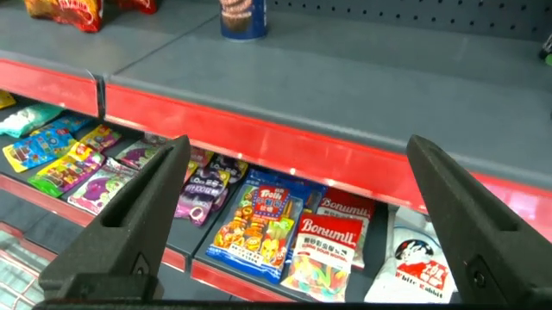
- Moving the can @ (242, 12) toward the red gummy bag @ (83, 14): is that a move to the left or to the right in this view?
[a] left
[b] right
- [a]
- Toward the blue gummy pack @ (250, 245): does the can @ (242, 12) go closer to the camera or farther from the camera?
[a] farther
[b] closer
- [a]
- To bring the can @ (242, 12) over to the blue gummy pack @ (250, 245), does the robot need to move it down or up in the image?
[a] down
[b] up
- [a]
- Is the blue gummy pack @ (250, 245) narrow enough to fit between gripper fingers that open to 35 centimetres?
[a] Yes
[b] No
- [a]
